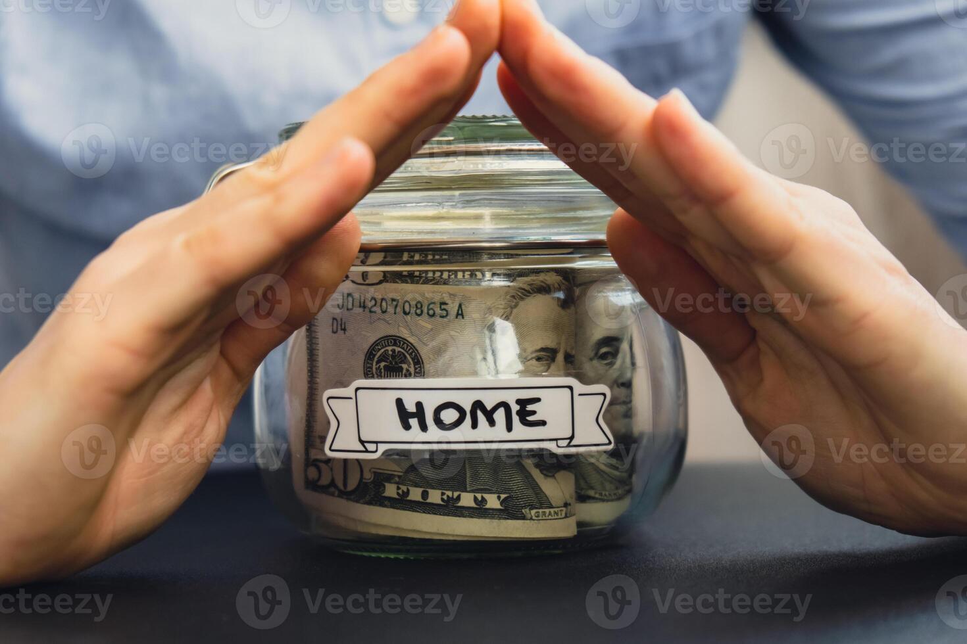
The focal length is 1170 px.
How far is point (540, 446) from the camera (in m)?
0.27
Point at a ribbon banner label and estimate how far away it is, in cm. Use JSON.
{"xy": [465, 415], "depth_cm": 26.7}
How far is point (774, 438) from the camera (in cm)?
30.2
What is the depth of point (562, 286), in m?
0.28
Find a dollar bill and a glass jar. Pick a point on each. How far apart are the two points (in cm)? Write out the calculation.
Dollar bill: pixel (446, 345), depth ≈ 27.4 cm
Glass jar: pixel (475, 368), depth ≈ 27.6 cm
Offset across the image ≈ 0.9 cm
Depth offset = 27.6 − 27.4 = 0.2 cm
Distance = √(offset across the image² + depth offset²) = √(0.9² + 0.2²) = 0.9 cm
